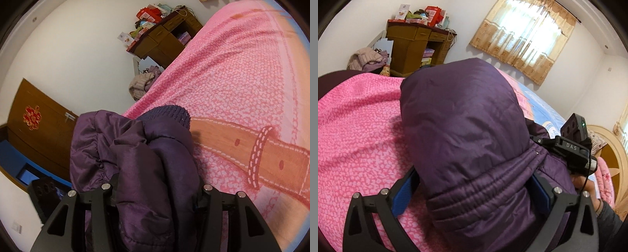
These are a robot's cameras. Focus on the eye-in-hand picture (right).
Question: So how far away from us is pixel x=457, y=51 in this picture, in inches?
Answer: 64.9

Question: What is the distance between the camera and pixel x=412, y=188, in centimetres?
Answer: 8.6

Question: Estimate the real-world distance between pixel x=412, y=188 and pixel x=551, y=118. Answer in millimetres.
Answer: 816

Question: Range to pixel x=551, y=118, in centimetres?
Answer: 63.7

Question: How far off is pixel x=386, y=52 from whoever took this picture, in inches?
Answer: 31.3

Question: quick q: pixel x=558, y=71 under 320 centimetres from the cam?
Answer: Yes.

